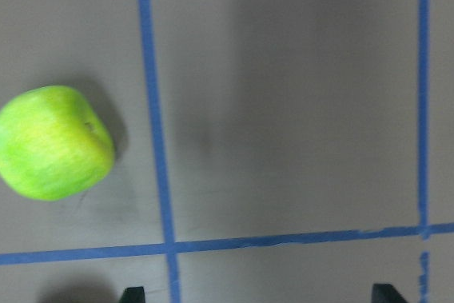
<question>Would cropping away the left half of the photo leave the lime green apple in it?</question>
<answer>no</answer>
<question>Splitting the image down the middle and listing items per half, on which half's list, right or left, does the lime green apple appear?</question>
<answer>left</answer>
